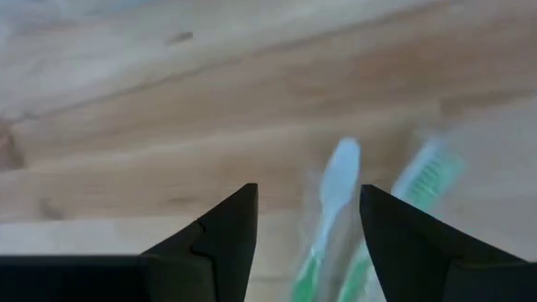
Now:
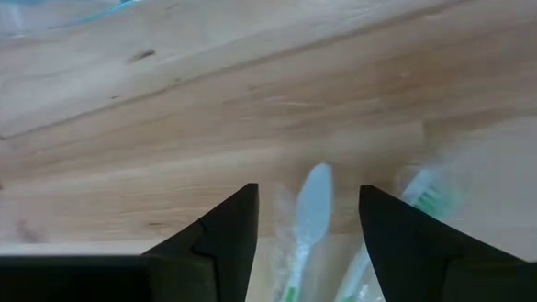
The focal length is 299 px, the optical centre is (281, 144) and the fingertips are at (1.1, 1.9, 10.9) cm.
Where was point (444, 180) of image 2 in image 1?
[449, 153]
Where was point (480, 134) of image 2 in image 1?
[486, 113]
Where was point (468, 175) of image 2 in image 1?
[470, 149]
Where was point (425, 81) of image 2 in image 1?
[437, 65]
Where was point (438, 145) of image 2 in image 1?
[445, 122]
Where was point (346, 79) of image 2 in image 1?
[366, 63]
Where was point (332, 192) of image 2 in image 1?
[358, 163]
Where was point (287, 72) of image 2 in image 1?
[313, 56]
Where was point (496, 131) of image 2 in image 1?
[499, 111]
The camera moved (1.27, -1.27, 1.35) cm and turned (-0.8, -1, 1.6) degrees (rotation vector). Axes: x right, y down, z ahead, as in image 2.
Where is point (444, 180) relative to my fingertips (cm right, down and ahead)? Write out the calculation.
Match in image 1: (449, 153)
Lens distortion: small
Corrected for the turn = (449, 153) rotated by (0.8, 1, -1.6) degrees = (456, 144)
Shift in y = 144 - 180 = -36 px
Pixels from centre = 144 - 144 = 0 px
Depth = (focal length · move down - pixels from centre · move ahead) / shift = (299 · (-1.27) - 0 · 1.35) / (-36) = (-379.73 - 0) / (-36) = -379.73 / (-36) = 10.5 cm
Right of the camera = (x - centre x) · depth / focal length = (444 - 281) · 10.5 / 299 = 5.7 cm
Down from the camera = (y - centre y) · depth / focal length = (180 - 144) · 10.5 / 299 = 1.3 cm
Offset = (right, down, depth) - fingertips = (5.7, 1.3, 10.5) - (1.1, 1.9, 10.9) = (4.6, -0.6, -0.4) cm
If I closed now, would that point be between the fingertips? maybe
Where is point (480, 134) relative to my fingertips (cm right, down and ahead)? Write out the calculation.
Match in image 1: (486, 113)
Lens distortion: small
Corrected for the turn = (486, 113) rotated by (0.8, 1, -1.6) degrees = (493, 102)
Shift in y = 102 - 134 = -32 px
Pixels from centre = 102 - 144 = -42 px
Depth = (focal length · move down - pixels from centre · move ahead) / shift = (299 · (-1.27) - (-42) · 1.35) / (-32) = (-379.73 - (-56.7)) / (-32) = -323.03 / (-32) = 10.1 cm
Right of the camera = (x - centre x) · depth / focal length = (480 - 281) · 10.1 / 299 = 6.7 cm
Down from the camera = (y - centre y) · depth / focal length = (134 - 144) · 10.1 / 299 = -0.3 cm
Offset = (right, down, depth) - fingertips = (6.7, -0.3, 10.1) - (1.1, 1.9, 10.9) = (5.6, -2.2, -0.8) cm
If I closed now, would that point be between the fingertips? no
